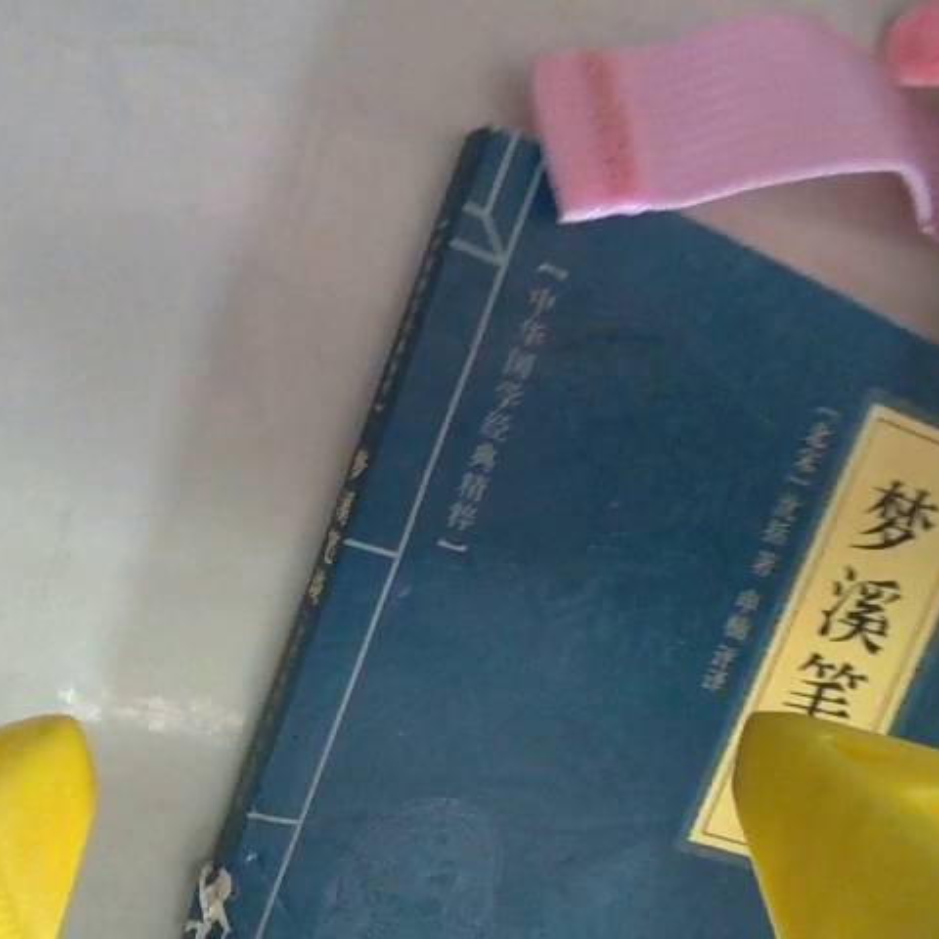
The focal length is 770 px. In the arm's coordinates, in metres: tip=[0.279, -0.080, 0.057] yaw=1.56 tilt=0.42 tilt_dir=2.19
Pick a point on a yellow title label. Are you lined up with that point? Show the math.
Yellow title label: pixel (914, 490)
Where the gripper would land: (345, 650)
Gap right in the image ≈ 0.107 m
Gap up in the image ≈ 0.018 m
Image right, in the arm's axes = (cos(yaw), sin(yaw)) = (cos(1.56), sin(1.56)) = (0.011, 1.000)
Image up, in the arm's axes = (-sin(yaw), cos(yaw)) = (-1.000, 0.011)
Move = gap right × image right + gap up × image up = 0.107 × (0.011, 1.000) + 0.018 × (-1.000, 0.011) = (-0.017, 0.107) m
New position = tip + move = (0.279, -0.080) + (-0.017, 0.107) = (0.262, 0.027) m
Length of the move = √((-0.017)² + 0.107²) = 0.108 m
Lined up (within 0.02 m)? 0.108 ≥ 0.02, so no
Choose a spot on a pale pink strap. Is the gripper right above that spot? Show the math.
Pale pink strap: pixel (754, 102)
Where the gripper would land: (345, 650)
Gap right in the image ≈ 0.071 m
Gap up in the image ≈ 0.085 m
Image right, in the arm's axes = (cos(yaw), sin(yaw)) = (cos(1.56), sin(1.56)) = (0.011, 1.000)
Image up, in the arm's axes = (-sin(yaw), cos(yaw)) = (-1.000, 0.011)
Move = gap right × image right + gap up × image up = 0.071 × (0.011, 1.000) + 0.085 × (-1.000, 0.011) = (-0.084, 0.072) m
New position = tip + move = (0.279, -0.080) + (-0.084, 0.072) = (0.195, -0.008) m
Length of the move = √((-0.084)² + 0.072²) = 0.111 m
Lined up (within 0.02 m)? 0.111 ≥ 0.02, so no
